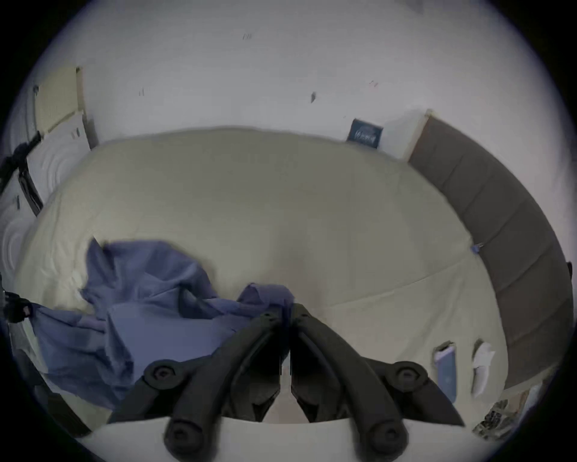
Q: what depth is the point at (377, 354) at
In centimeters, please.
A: The camera is 19.6 centimeters from the point at (377, 354).
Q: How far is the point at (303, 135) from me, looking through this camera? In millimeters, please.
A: Estimated at 790 millimeters.
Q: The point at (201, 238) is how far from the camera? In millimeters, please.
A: About 308 millimeters.
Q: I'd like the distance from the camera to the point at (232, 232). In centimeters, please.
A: 32.7 centimeters.
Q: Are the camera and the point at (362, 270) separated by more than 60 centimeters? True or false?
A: False
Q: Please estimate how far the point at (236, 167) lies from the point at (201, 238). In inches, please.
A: That's roughly 11.5 inches.
